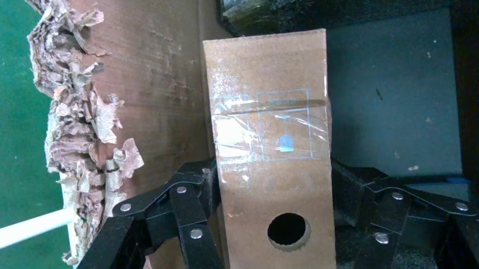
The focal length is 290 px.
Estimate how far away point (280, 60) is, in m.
0.13
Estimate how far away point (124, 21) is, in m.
0.18
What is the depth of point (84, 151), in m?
0.15
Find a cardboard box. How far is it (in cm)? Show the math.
Position in the image: (265, 69)
Edges: (216, 158), (329, 153)
Span in pixels = sqrt((329 - 216)^2 + (158 - 153)^2) = 113 px
True span: about 5.4 cm
Distance = focal length * true span / span in pixels = 290 * 5.4 / 113 = 13.9 cm
